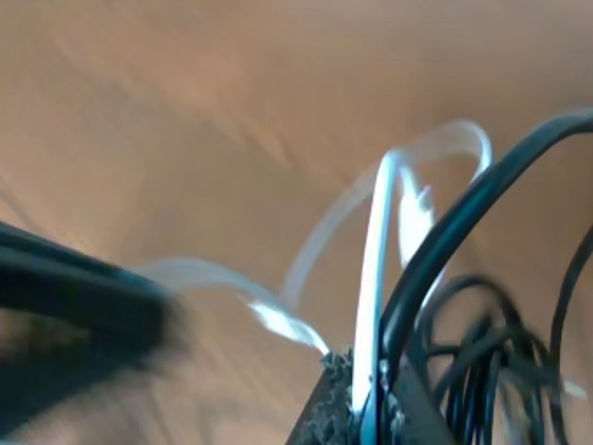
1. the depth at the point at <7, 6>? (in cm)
~80.2 cm.
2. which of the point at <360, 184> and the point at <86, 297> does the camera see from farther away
The point at <360, 184>.
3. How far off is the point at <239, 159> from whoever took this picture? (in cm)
~54.1 cm.
